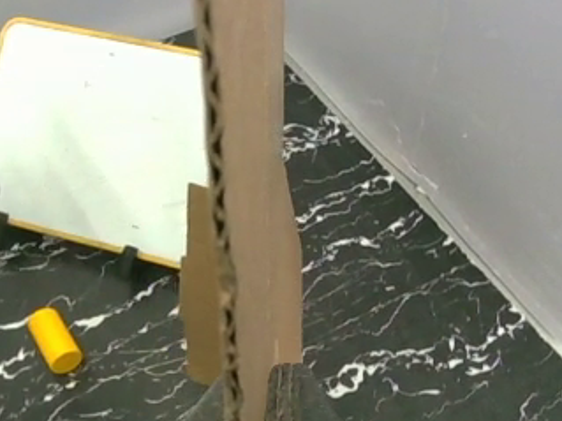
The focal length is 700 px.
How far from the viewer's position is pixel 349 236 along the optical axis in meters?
0.720

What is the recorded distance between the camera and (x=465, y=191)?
2.312 ft

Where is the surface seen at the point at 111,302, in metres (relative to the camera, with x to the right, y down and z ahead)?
(-0.165, 0.090, 0.679)

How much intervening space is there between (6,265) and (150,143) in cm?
19.6

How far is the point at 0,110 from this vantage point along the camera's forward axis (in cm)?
74.8

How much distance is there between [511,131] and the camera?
0.618 meters

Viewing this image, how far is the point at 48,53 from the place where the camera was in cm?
74.6

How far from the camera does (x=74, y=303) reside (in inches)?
26.75

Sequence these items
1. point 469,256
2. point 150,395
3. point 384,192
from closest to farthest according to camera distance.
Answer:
point 150,395
point 469,256
point 384,192

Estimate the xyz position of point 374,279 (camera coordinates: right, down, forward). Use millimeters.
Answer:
(93, 68, 681)

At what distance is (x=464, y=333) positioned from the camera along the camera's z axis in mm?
632

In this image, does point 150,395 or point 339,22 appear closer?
point 150,395

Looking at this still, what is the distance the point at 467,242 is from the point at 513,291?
7.2 cm

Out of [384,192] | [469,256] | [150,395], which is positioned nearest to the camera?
[150,395]

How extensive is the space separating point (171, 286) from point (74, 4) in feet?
1.412

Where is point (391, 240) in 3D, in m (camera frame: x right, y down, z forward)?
(0.115, 0.032, 0.713)

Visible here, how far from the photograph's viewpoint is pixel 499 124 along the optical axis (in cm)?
62.9

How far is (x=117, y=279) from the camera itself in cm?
69.7

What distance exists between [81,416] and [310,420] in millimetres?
542

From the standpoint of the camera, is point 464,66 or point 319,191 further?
point 319,191

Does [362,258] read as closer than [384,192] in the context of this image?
Yes

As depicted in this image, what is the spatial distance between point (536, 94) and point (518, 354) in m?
0.229

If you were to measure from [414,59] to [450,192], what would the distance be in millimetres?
140
